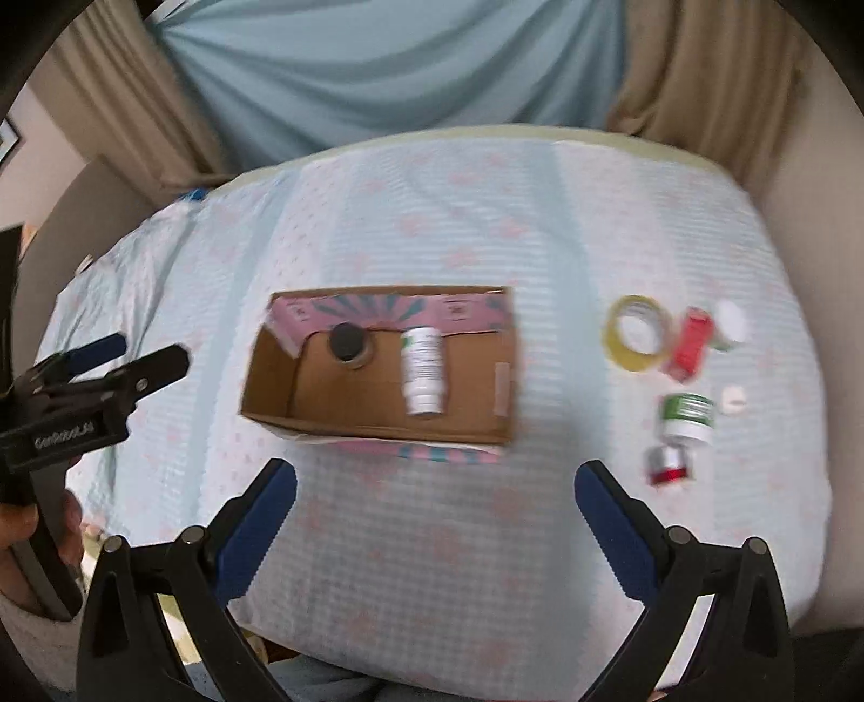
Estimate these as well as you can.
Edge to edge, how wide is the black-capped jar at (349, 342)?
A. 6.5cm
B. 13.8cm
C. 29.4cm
A
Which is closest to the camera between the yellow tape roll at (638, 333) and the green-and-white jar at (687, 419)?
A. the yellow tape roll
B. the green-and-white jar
B
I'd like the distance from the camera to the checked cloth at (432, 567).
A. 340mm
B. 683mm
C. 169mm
A
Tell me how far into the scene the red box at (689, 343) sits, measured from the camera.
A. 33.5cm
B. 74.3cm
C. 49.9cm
A
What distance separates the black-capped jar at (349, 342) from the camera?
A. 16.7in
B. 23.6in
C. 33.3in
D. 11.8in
A
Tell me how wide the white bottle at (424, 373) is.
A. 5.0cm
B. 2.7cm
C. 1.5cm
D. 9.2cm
A
